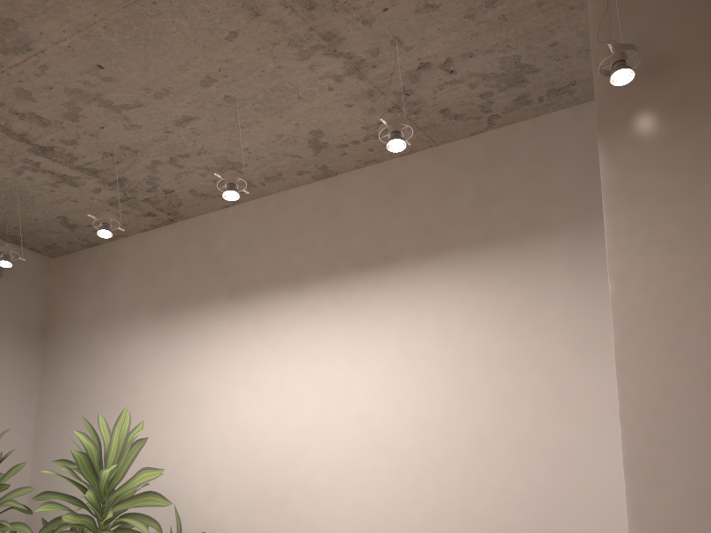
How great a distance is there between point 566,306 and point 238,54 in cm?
173

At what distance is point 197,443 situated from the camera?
13.9ft

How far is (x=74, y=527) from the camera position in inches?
156

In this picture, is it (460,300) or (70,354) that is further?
(70,354)

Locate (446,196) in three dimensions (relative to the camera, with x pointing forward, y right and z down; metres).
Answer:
(3.85, 0.44, -0.34)

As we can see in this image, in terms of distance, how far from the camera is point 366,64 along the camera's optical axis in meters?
3.33

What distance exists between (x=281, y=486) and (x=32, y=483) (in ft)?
6.80

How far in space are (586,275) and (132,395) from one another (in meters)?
2.78

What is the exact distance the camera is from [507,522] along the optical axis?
3.19 meters

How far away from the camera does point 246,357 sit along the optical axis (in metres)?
4.23

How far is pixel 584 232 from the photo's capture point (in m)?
3.41

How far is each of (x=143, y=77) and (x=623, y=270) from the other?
2.14 meters

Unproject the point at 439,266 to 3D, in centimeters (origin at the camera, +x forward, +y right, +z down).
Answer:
(375, 40, 0)

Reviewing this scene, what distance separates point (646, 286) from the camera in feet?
8.15

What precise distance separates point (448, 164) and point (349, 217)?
0.59 metres

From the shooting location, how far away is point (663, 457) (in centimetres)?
230

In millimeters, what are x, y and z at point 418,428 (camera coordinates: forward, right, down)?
(3543, 293, 750)

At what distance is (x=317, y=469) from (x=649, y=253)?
198cm

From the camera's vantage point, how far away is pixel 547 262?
346 cm

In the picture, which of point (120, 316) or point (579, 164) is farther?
point (120, 316)

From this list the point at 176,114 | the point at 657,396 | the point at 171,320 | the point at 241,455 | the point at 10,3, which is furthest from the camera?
the point at 171,320

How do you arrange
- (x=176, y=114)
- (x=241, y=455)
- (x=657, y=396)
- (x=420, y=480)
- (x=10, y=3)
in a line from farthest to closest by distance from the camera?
1. (x=241, y=455)
2. (x=176, y=114)
3. (x=420, y=480)
4. (x=10, y=3)
5. (x=657, y=396)
